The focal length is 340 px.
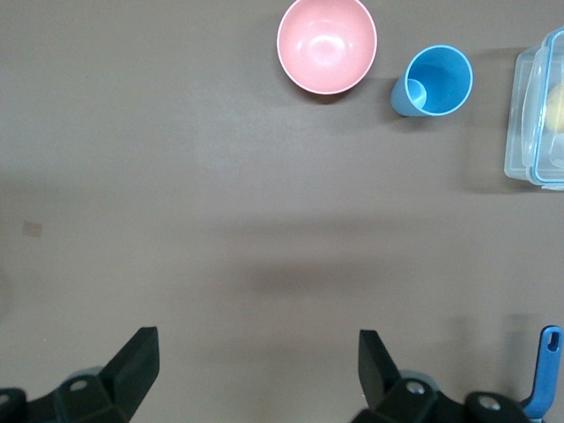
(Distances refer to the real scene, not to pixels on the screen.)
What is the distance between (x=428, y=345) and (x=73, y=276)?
0.608 m

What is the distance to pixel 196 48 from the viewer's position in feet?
1.672

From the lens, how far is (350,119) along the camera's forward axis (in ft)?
1.716

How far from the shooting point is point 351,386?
23.11 inches

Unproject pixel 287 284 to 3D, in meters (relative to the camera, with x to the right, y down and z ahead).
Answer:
(0.006, 0.117, 0.561)

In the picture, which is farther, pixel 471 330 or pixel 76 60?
pixel 471 330

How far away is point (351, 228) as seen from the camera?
1.795 ft

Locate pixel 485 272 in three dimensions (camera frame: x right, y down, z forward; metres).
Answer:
(0.330, 0.098, 0.556)

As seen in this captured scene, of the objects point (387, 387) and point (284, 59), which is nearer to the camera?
point (387, 387)

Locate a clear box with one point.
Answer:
[538, 115]

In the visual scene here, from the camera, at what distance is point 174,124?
52.6 cm

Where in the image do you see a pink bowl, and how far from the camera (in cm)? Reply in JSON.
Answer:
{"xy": [326, 44], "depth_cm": 49.8}

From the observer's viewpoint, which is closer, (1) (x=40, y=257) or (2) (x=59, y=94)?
(2) (x=59, y=94)

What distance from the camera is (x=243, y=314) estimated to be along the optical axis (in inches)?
22.41

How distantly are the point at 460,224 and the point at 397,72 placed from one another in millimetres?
258

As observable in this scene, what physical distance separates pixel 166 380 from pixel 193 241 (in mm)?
255

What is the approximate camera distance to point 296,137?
0.527 m

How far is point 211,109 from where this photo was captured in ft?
1.714

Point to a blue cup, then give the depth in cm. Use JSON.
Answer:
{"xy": [434, 81], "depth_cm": 48.4}

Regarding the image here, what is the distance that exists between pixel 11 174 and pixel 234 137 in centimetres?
36.3
